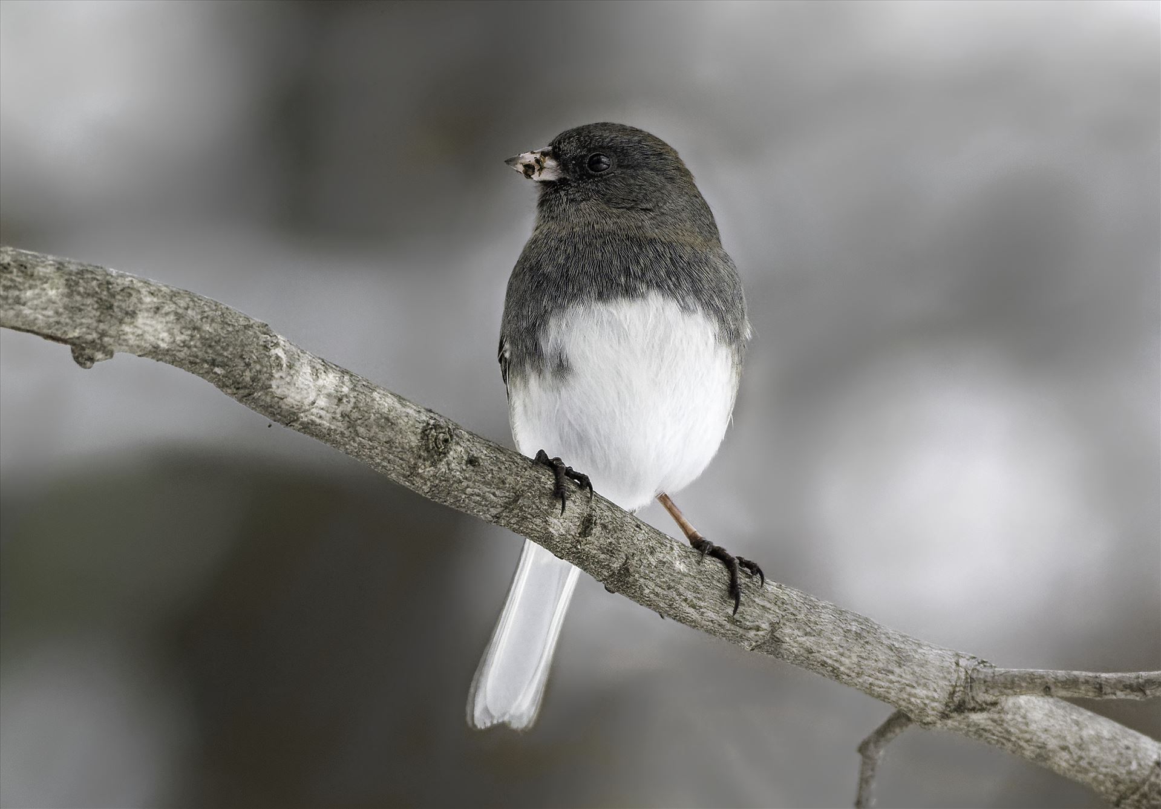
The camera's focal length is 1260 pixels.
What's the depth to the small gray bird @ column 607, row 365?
10.9 in
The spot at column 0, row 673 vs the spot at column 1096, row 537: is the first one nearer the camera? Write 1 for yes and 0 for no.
1
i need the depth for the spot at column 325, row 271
13.3 in
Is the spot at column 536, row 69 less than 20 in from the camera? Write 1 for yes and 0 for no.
1
